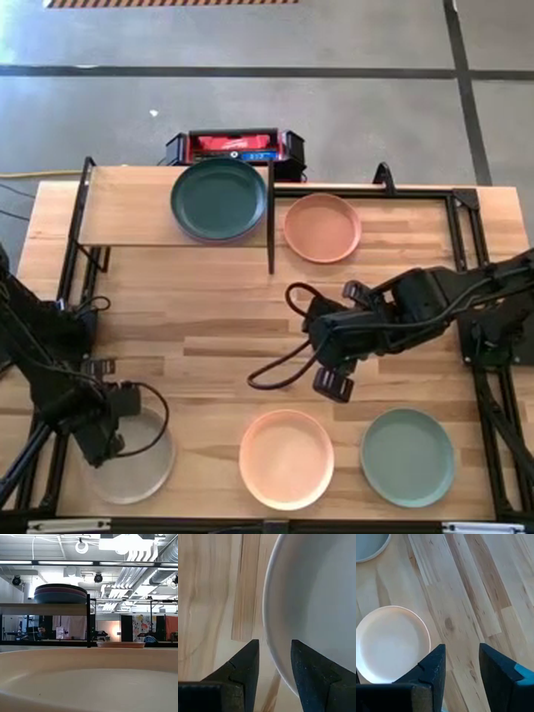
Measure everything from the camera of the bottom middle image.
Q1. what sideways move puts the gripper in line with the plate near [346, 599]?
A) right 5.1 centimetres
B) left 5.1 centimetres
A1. A

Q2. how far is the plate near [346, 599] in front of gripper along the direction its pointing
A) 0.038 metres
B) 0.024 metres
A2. B

